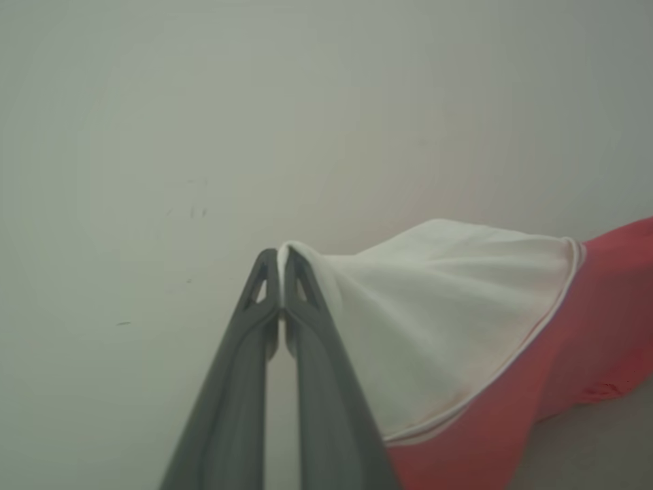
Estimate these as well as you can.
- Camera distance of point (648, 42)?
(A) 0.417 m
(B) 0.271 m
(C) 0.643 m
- A
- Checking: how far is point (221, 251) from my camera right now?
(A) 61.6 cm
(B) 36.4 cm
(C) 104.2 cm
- B
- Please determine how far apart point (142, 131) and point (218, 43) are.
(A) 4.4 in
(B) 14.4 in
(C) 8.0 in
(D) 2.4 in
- A
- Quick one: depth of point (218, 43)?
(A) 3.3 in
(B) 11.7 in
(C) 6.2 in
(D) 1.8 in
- B
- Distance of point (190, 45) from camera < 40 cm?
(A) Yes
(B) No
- A
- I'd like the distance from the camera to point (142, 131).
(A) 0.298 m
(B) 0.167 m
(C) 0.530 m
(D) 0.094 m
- A
